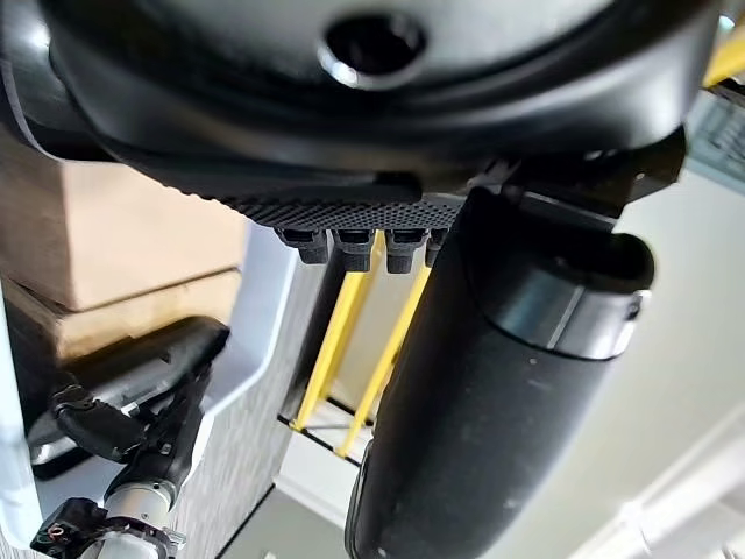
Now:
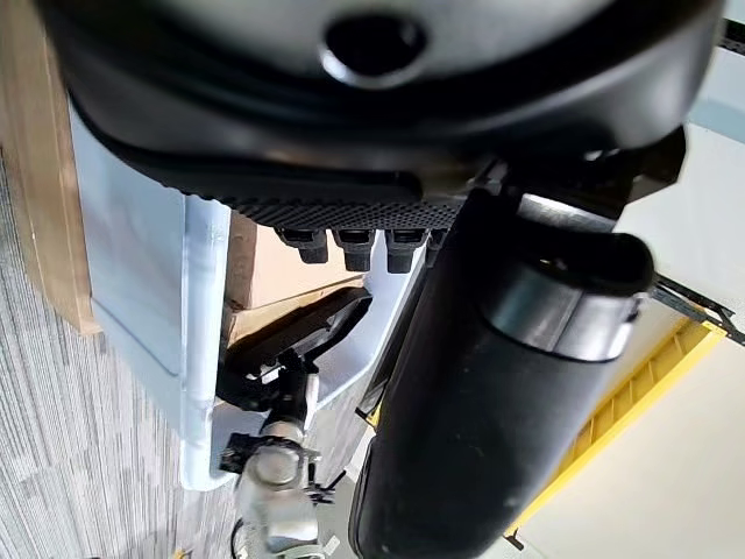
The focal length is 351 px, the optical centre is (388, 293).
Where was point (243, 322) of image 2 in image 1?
[75, 329]
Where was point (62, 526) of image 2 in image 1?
out of view
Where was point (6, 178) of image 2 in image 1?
out of view
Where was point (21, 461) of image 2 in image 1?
out of view
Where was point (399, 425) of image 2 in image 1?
on the gripper
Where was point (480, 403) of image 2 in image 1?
on the gripper
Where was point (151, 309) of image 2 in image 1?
out of view
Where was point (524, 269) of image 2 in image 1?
on the gripper
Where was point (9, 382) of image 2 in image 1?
out of view
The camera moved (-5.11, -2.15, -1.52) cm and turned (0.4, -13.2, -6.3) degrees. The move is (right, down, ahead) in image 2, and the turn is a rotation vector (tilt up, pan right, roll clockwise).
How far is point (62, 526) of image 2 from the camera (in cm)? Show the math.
In image 1: out of view, so can't triangulate
Depth ≈ 85.5 cm
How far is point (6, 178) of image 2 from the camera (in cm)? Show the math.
In image 1: out of view, so can't triangulate
Depth ≈ 44.5 cm
